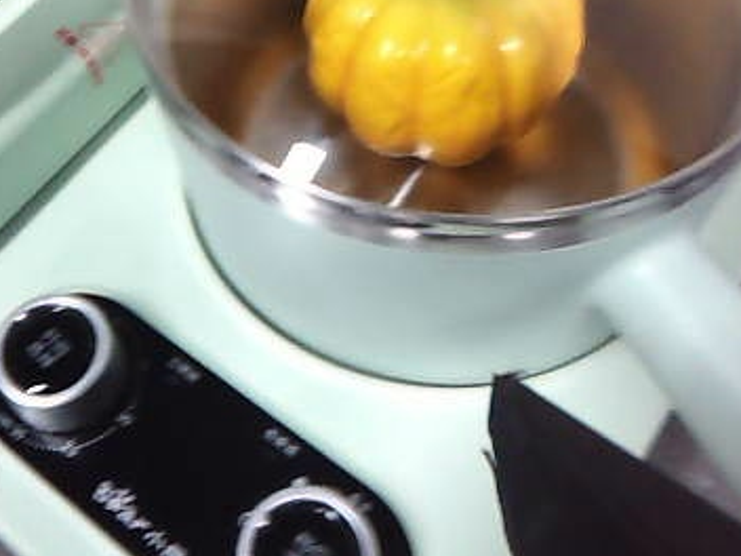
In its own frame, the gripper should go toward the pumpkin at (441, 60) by 5 centimetres right and 1 centimetre up.
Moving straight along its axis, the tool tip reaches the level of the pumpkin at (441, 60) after 15 centimetres.
